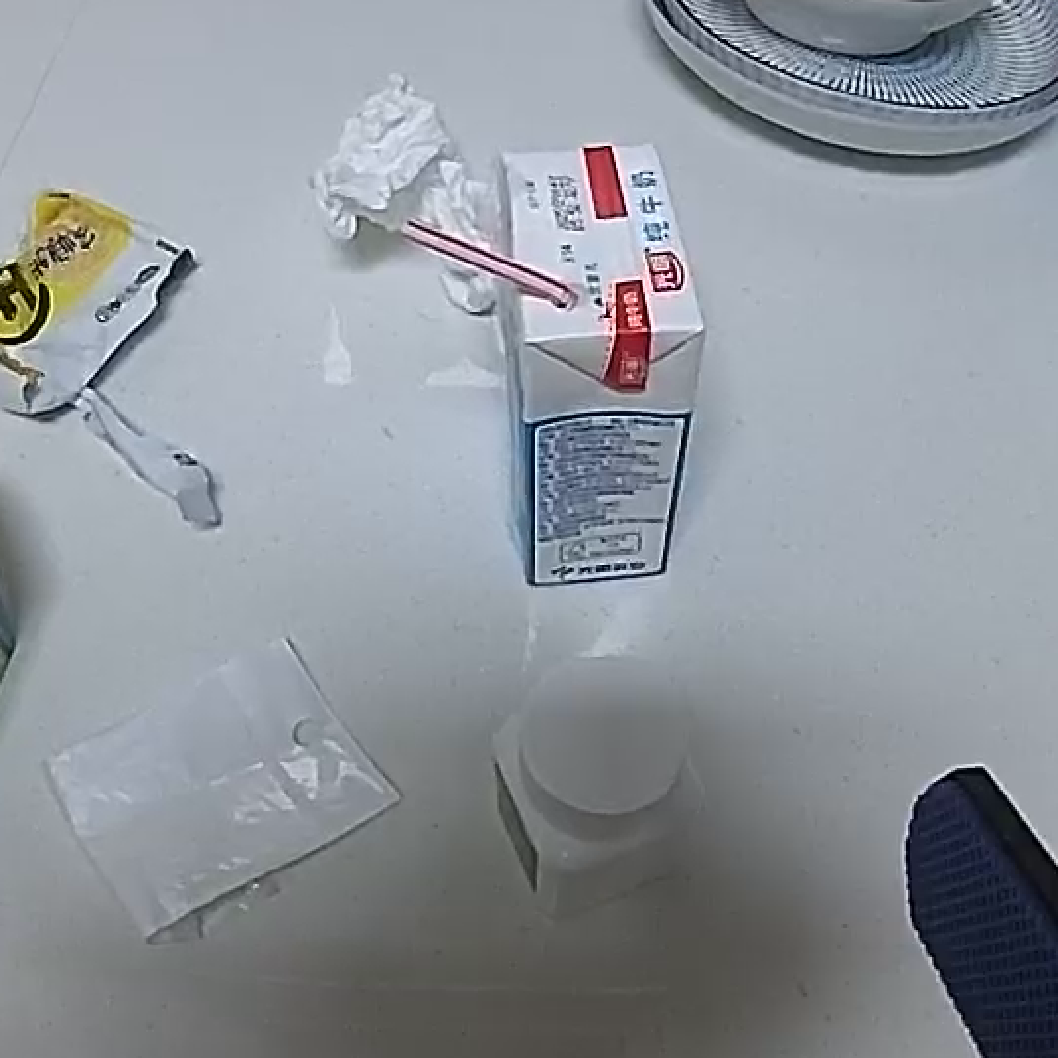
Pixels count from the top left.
Q: how wide would u say the milk carton at (606, 376) is
Answer in meters.
A: 0.043 meters
Q: Give the depth of the white bottle at (595, 751) relative to the camera. Answer in meters.
A: 0.248 meters
Q: Report the depth value at the milk carton at (606, 376). Answer in meters.
A: 0.274 meters
